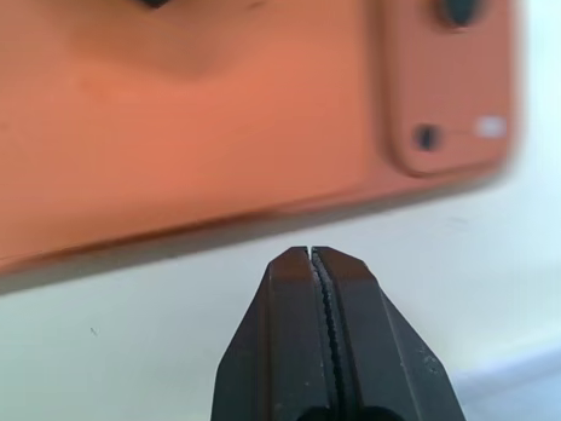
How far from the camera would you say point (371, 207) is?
Point (371, 207) sits about 14.0 cm away.
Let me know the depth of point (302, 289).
The depth is 7.6 cm.
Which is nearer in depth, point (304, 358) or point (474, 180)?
Looks like point (304, 358).
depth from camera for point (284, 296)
Roughly 7.4 cm from the viewpoint.
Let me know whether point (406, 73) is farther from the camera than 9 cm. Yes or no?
Yes
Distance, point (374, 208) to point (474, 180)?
It comes to 3.7 cm.
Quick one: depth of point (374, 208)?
The camera is 14.1 cm from point (374, 208).
